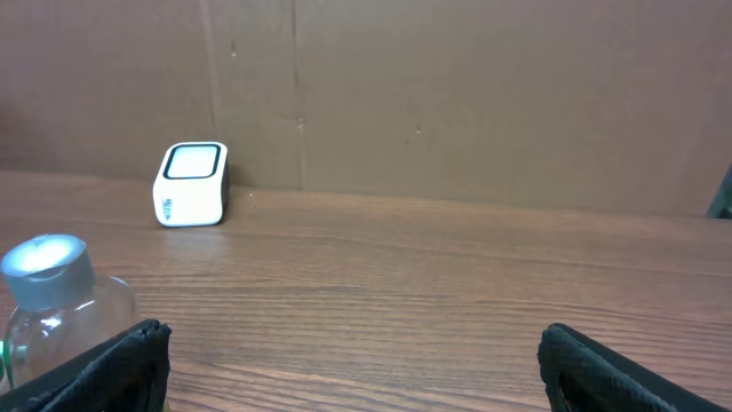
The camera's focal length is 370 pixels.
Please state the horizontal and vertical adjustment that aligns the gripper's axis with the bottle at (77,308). left by 0.139 meters, down by 0.049 meters
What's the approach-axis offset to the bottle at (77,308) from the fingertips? 0.069 meters
